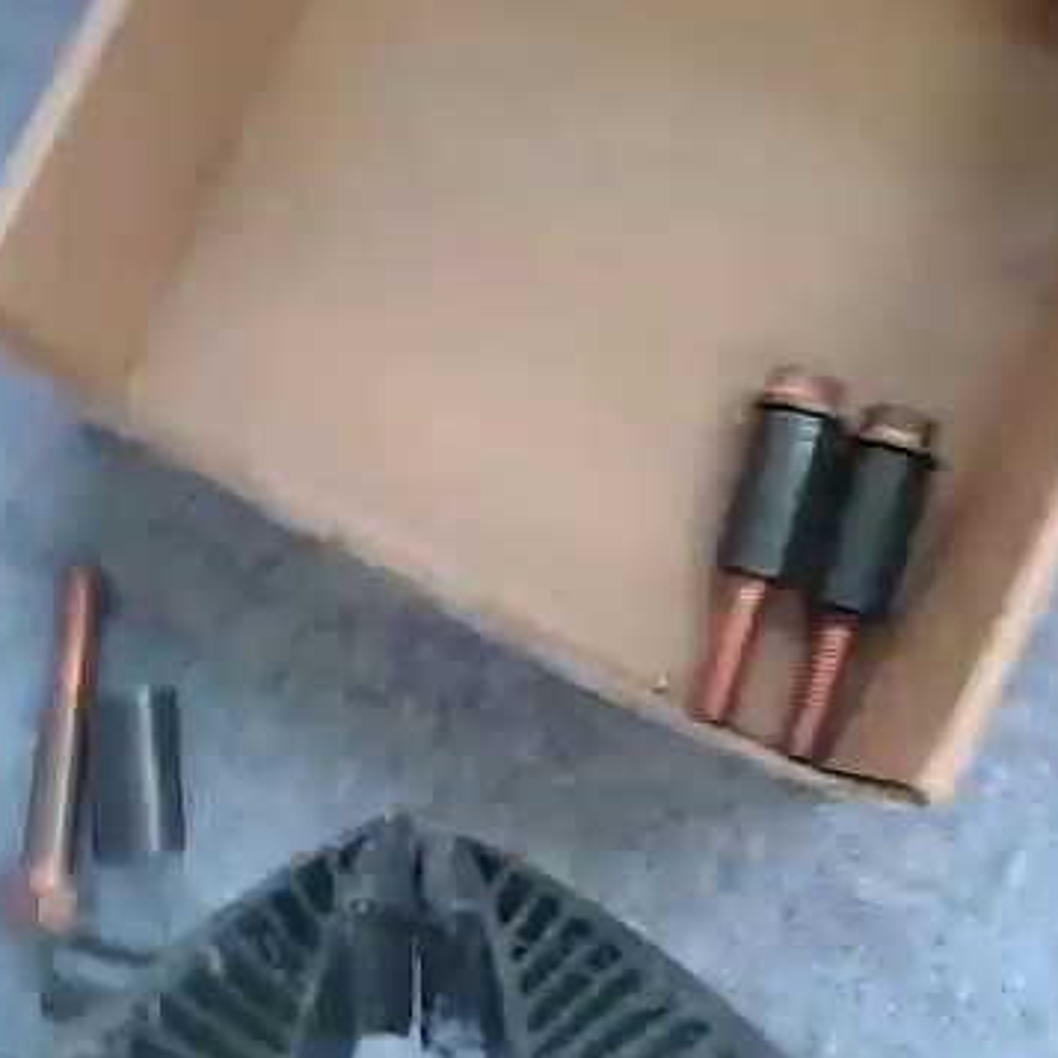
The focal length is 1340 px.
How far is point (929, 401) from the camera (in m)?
0.29
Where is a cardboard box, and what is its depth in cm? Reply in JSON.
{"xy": [428, 214], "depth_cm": 29.7}
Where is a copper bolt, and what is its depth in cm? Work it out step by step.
Location: (37, 893)
Opposite edges: (37, 933), (68, 566)
Size in the image = sqrt((68 - 37)^2 + (933 - 566)^2) = 368 px
Physical size: about 7.7 cm
Depth = focal length * physical size / size in the image = 1340 * 7.7 / 368 = 28.0 cm
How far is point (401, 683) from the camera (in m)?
0.29
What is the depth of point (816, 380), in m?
0.27
